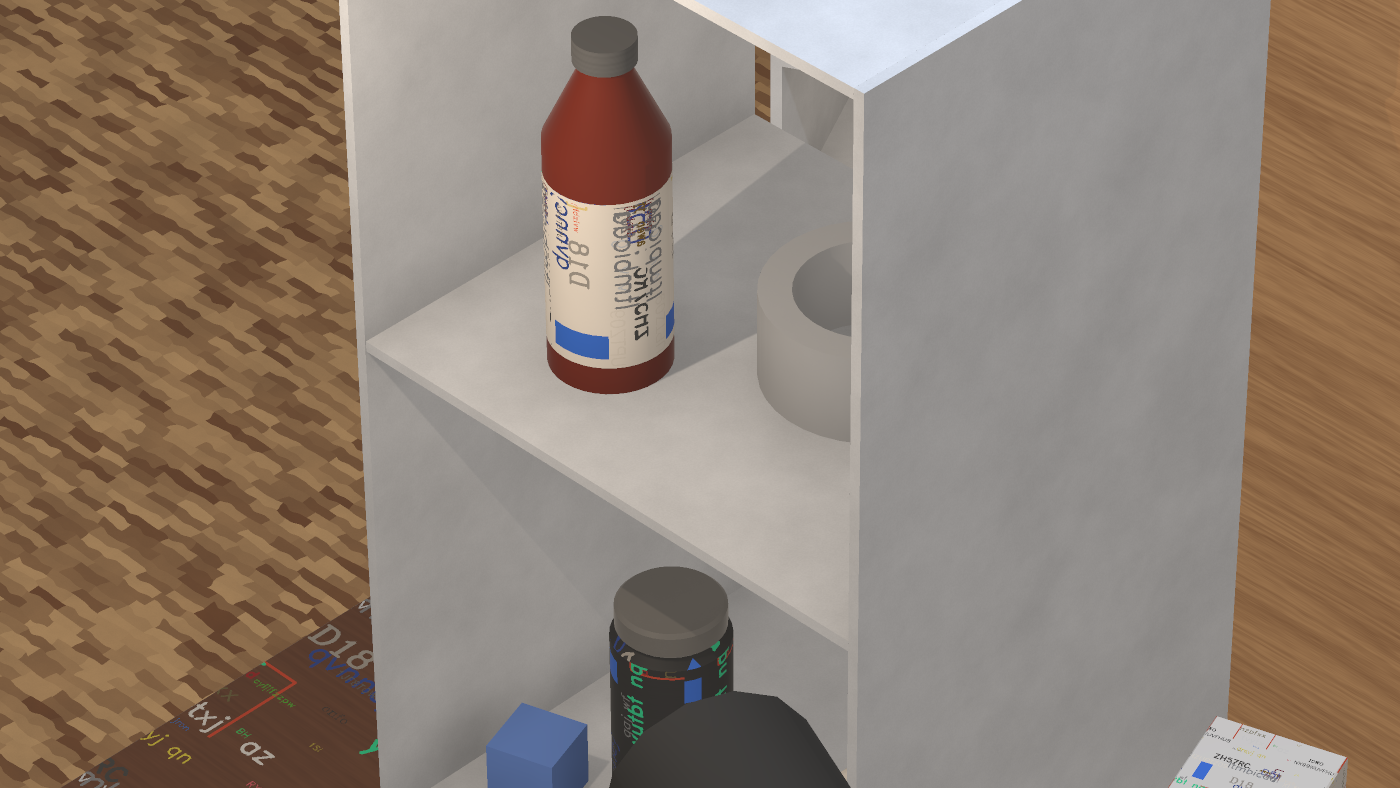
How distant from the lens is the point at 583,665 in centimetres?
306.1

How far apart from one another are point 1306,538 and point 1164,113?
2.502 ft

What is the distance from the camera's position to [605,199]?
271.5 centimetres

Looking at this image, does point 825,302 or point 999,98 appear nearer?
point 999,98

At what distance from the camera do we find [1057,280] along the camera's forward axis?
2.624 m

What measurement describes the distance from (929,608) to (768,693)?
0.410m

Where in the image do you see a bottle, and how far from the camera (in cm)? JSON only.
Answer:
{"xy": [607, 219], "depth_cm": 272.2}

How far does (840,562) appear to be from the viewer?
8.805ft

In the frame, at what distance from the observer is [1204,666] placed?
9.401ft

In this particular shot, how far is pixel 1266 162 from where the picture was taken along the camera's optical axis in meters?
3.233

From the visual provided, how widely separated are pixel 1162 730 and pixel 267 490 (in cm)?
152.7

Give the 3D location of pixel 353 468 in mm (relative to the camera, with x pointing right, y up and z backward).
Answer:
(-248, -53, -4312)

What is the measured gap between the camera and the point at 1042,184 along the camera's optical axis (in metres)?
2.582

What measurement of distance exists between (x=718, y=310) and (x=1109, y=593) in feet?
0.755

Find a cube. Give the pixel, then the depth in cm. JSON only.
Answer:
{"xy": [538, 751], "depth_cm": 297.5}

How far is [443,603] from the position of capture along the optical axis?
9.679ft

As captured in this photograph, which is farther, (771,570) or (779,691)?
(779,691)

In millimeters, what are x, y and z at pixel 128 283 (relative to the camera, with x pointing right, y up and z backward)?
(-425, 82, -4491)

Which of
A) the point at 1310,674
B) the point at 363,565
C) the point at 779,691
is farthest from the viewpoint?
the point at 363,565
